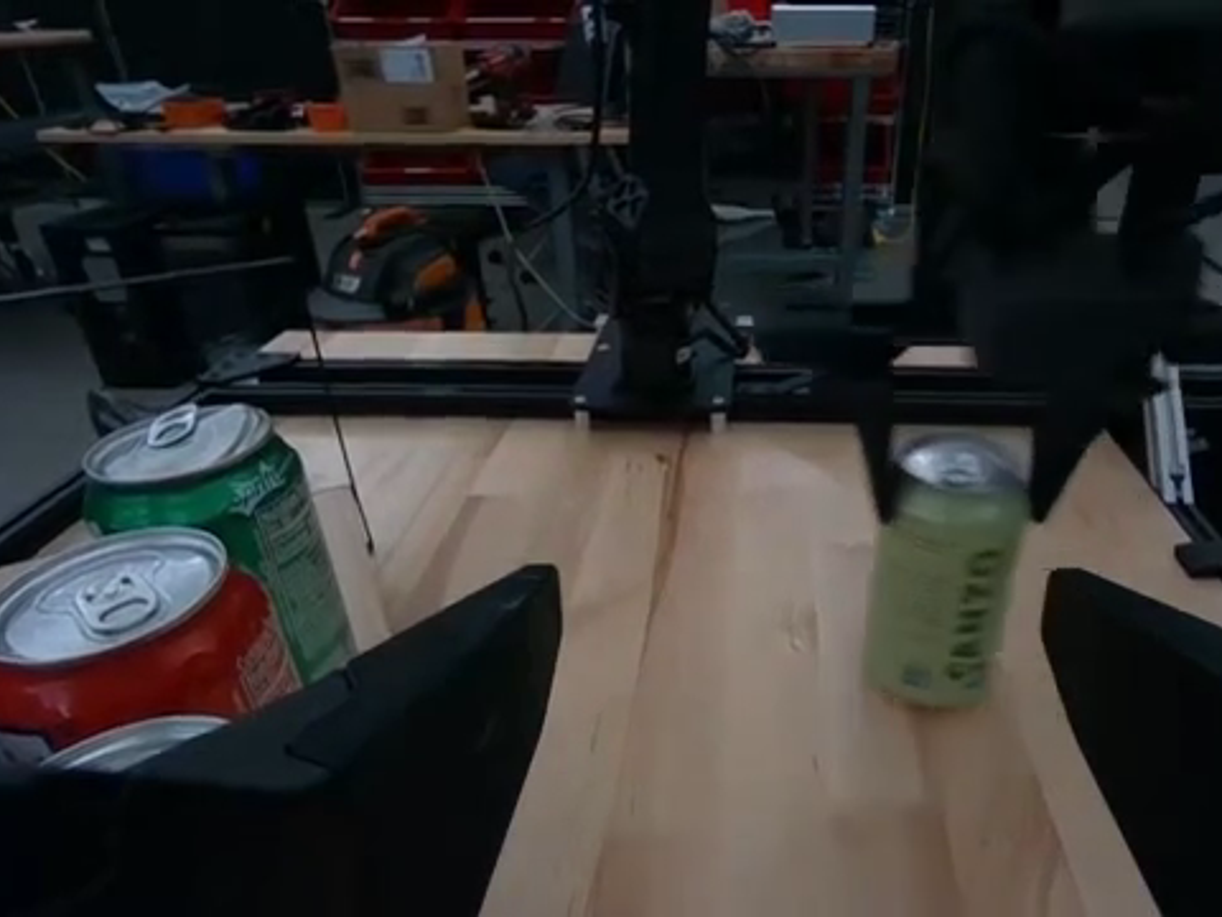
A tray lid slides in from the camera's right side. Which is hidden first: the pale can seen at (948, 543) or the red can seen at (128, 635)? the pale can
Loading items starting from the right side of the image, is the pale can seen at (948, 543) loaded before or after the red can seen at (128, 635)? before
Is it true that the pale can seen at (948, 543) is closer to the camera than the red can seen at (128, 635)? no
